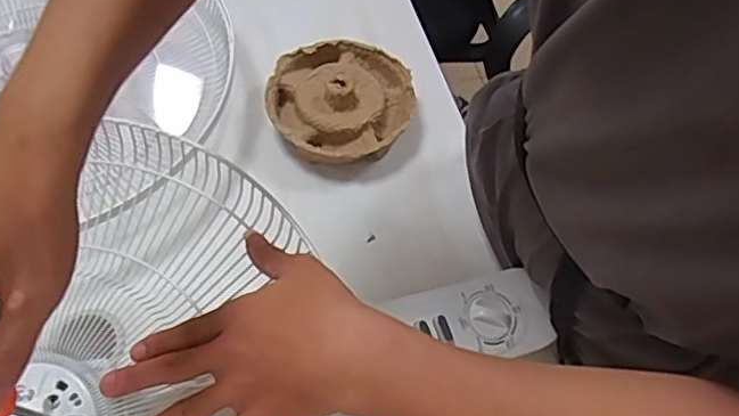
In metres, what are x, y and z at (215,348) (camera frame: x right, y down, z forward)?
(-0.097, 0.087, 0.421)

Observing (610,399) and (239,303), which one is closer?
(610,399)

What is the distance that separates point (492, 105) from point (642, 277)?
27.0 cm

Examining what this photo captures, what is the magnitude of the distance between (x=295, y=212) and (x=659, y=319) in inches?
15.82

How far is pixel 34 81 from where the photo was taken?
1.018 ft

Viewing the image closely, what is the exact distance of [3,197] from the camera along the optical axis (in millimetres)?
287

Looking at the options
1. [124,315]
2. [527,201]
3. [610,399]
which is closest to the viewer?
[610,399]

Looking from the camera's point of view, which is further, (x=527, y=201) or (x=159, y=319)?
(x=159, y=319)

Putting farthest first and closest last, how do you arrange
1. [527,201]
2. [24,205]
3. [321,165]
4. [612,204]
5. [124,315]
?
[321,165], [124,315], [527,201], [612,204], [24,205]

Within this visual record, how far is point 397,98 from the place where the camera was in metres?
0.772

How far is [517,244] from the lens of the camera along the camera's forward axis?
0.570m

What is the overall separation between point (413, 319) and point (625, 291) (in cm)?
20.1

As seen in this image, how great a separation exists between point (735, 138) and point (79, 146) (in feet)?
0.934

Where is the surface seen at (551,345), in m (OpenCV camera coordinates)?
(0.158, 0.121, 0.608)

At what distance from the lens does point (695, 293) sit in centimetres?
35.3

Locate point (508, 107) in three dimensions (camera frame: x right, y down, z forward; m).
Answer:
(0.119, -0.087, 0.599)

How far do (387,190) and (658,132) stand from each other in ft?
1.409

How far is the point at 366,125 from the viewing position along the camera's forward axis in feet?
2.405

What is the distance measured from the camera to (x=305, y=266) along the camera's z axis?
426 millimetres

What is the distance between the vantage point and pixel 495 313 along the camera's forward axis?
591 millimetres

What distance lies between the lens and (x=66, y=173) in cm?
30.4

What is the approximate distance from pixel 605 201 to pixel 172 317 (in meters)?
0.431

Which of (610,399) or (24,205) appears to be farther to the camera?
(610,399)
